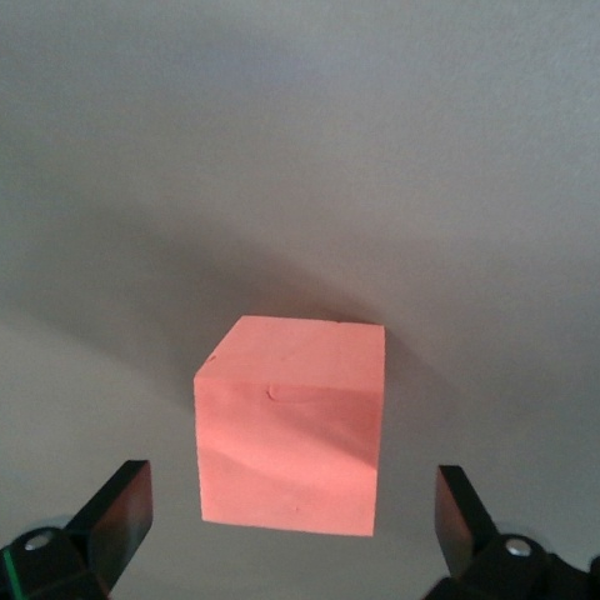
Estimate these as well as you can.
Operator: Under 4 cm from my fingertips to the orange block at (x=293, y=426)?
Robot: yes
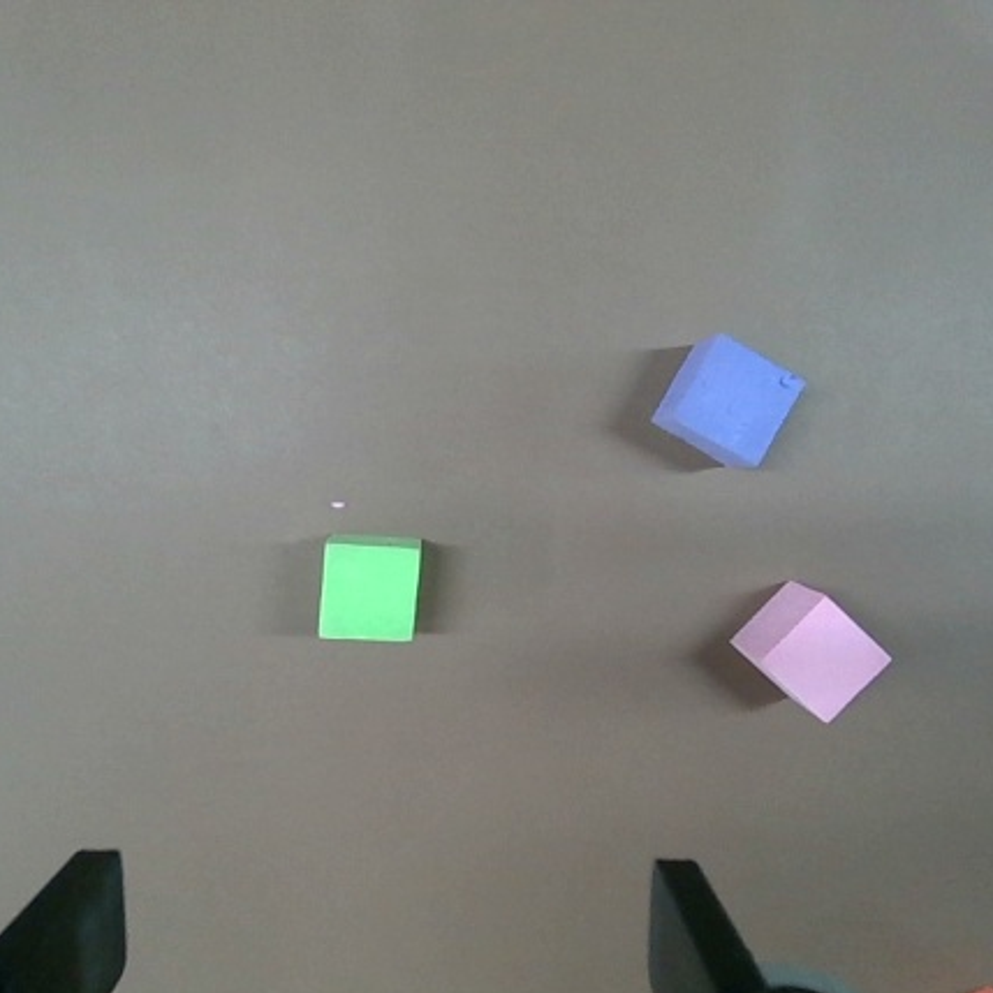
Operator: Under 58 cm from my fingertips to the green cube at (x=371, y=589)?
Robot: yes
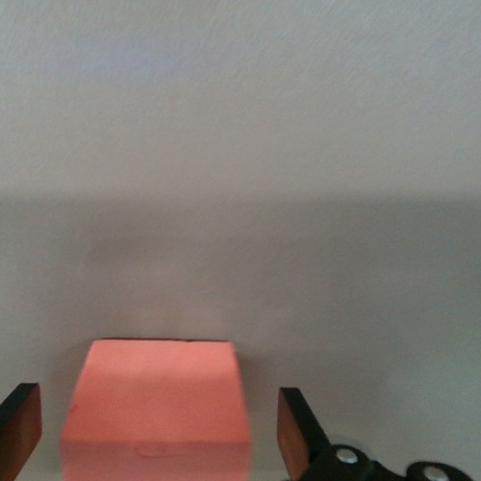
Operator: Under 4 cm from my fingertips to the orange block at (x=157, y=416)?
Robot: yes
